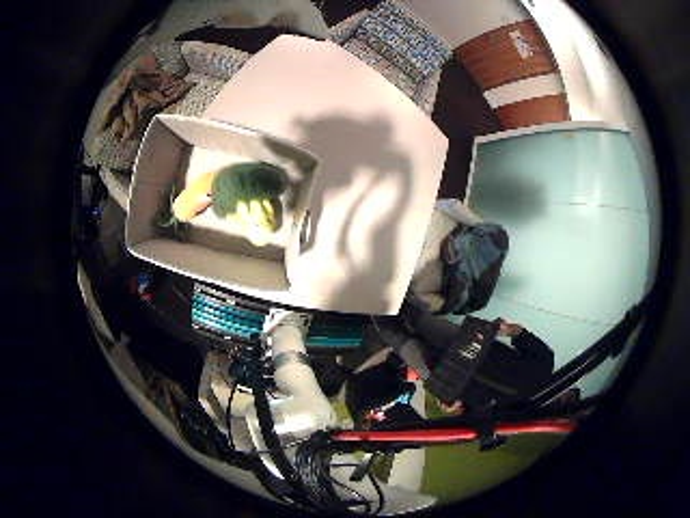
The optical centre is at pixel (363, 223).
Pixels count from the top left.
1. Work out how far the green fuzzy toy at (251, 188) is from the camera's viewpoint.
Approx. 23.6 cm
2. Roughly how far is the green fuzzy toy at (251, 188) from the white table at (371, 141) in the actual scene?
Approx. 37.6 cm
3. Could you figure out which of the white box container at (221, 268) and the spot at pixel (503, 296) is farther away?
The spot at pixel (503, 296)
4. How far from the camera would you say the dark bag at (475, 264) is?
Approx. 119.8 cm
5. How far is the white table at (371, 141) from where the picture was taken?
Approx. 47.6 cm
